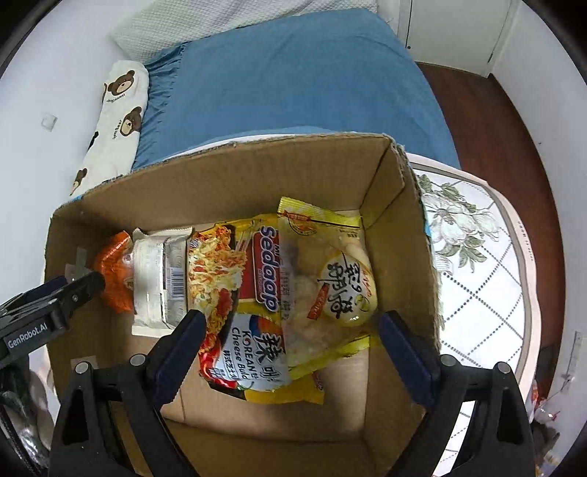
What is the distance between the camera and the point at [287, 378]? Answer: Roughly 6.1 inches.
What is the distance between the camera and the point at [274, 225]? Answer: Roughly 6.8 inches.
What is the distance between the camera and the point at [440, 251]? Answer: Roughly 7.2 inches.
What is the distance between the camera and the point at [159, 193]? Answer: Roughly 5.6 inches.
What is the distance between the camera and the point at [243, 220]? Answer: Roughly 7.5 inches.
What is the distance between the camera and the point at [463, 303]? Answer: Roughly 6.6 inches.
